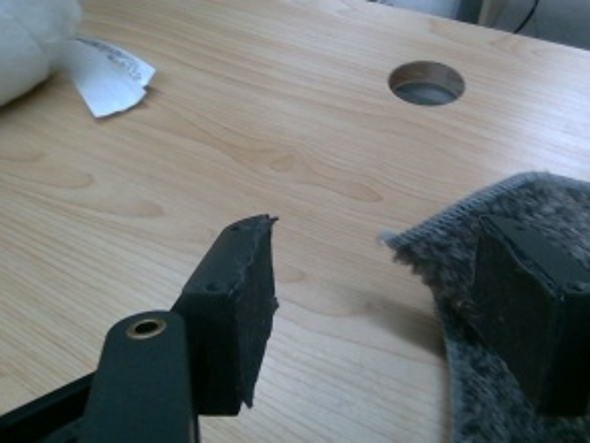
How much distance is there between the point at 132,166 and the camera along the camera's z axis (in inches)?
10.03

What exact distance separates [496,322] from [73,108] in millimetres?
292

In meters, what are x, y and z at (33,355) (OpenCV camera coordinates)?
(-0.106, 0.055, 0.190)

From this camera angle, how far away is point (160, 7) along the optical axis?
1.218ft

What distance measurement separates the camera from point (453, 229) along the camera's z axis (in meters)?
0.142

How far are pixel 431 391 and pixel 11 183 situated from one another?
243mm

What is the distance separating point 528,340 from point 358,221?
0.469ft

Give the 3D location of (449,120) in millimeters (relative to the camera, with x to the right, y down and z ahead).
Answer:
(93, -60, 255)

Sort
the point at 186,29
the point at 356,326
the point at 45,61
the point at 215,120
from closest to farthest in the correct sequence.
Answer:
the point at 356,326
the point at 215,120
the point at 45,61
the point at 186,29

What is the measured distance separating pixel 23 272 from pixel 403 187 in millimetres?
188

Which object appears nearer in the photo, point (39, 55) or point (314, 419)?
point (314, 419)

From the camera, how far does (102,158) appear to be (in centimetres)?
26.2

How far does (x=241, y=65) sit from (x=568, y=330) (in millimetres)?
284

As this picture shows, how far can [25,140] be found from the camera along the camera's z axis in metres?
0.279

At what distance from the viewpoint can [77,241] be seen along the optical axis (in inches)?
8.89

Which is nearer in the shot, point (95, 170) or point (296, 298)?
point (296, 298)

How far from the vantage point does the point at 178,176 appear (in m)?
0.247

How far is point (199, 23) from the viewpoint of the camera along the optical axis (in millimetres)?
349

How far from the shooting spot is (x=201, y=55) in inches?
12.62

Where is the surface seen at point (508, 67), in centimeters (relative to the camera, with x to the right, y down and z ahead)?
(14.3, -10.3, 28.1)

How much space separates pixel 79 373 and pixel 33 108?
194mm

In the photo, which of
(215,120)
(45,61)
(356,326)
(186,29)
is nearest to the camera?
(356,326)
